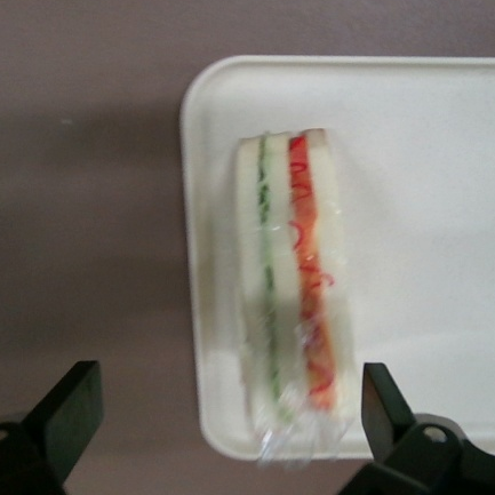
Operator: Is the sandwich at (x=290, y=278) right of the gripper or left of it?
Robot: The lateral correction needed for the sandwich at (x=290, y=278) is to the right.
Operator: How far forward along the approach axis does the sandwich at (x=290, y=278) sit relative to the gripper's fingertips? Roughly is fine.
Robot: The axial distance from the jaws to the sandwich at (x=290, y=278) is 0.03m.
